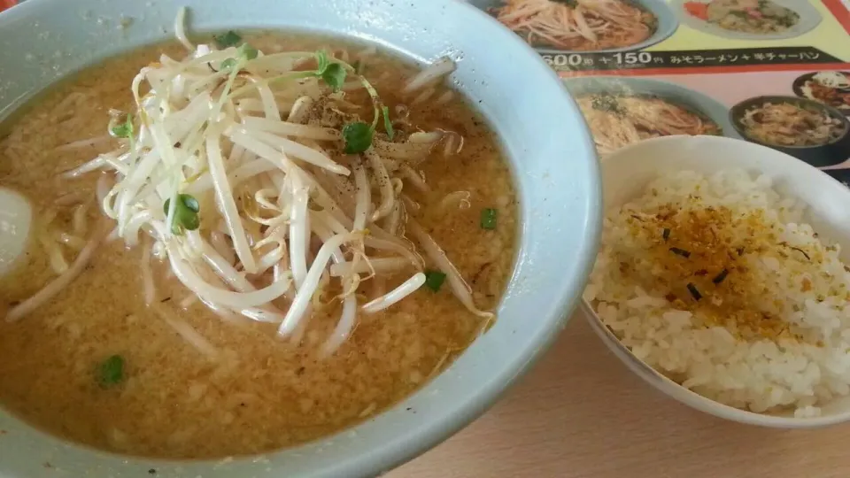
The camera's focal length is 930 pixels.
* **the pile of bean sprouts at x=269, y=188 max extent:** 13.5 centimeters
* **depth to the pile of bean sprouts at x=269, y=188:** 28.6 centimeters
